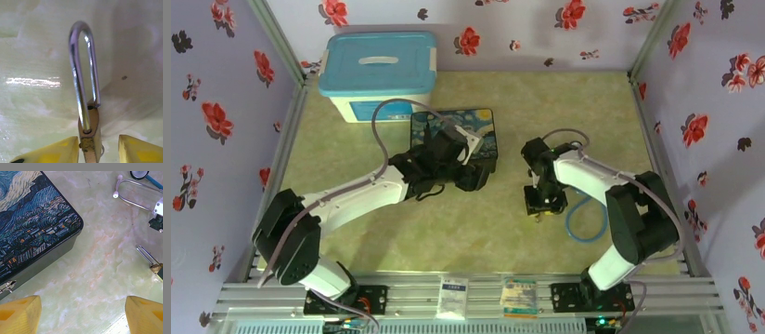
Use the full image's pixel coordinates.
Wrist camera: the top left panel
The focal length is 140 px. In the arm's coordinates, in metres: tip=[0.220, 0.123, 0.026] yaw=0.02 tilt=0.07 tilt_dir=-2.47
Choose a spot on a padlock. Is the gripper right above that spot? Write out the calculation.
Padlock: pixel (89, 139)
Where the gripper would land: (98, 142)
Offset right in the image ≈ -0.005 m
Offset up in the image ≈ 0.012 m
Image right, in the arm's axes = (cos(yaw), sin(yaw)) = (cos(0.02), sin(0.02)) = (1.000, 0.020)
Image up, in the arm's axes = (-sin(yaw), cos(yaw)) = (-0.020, 1.000)
Move = offset right × image right + offset up × image up = -0.005 × (1.000, 0.020) + 0.012 × (-0.020, 1.000) = (-0.005, 0.012) m
New position = tip + move = (0.220, 0.123) + (-0.005, 0.012) = (0.215, 0.135) m
Length of the move = √((-0.005)² + 0.012²) = 0.013 m
Lined up (within 0.02 m)? 0.013 < 0.02, so yes
